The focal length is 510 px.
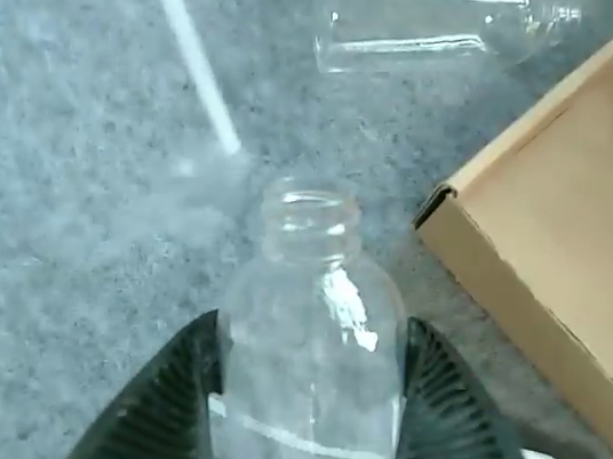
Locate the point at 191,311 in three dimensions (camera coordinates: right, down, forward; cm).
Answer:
(-4.1, 2.9, 18.6)

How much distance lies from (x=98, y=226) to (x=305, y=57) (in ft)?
0.363

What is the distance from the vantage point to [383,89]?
0.224 metres

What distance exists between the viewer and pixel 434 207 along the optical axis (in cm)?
18.1

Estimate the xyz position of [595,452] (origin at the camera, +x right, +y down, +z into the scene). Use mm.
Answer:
(104, 81, 182)

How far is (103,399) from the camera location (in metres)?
0.174

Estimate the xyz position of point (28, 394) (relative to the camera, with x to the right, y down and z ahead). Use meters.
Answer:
(-0.091, 0.054, 0.173)

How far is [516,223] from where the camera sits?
0.678 feet

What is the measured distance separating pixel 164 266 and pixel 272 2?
0.419ft

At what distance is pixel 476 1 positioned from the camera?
243mm

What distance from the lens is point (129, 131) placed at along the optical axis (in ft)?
0.677

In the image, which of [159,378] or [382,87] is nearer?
[159,378]

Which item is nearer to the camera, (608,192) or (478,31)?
(608,192)

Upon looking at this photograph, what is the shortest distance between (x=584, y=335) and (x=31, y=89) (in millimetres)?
236

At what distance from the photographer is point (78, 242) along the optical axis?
0.625 ft

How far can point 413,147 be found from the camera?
215 mm

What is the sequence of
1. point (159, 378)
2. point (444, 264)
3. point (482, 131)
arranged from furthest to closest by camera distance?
point (482, 131)
point (444, 264)
point (159, 378)

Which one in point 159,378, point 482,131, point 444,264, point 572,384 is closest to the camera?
point 159,378

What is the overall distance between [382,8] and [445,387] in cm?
19.0

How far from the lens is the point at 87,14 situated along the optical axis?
22.2 centimetres

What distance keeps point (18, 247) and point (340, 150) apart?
0.125 m

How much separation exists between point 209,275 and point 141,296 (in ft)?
0.081

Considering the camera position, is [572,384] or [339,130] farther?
[339,130]
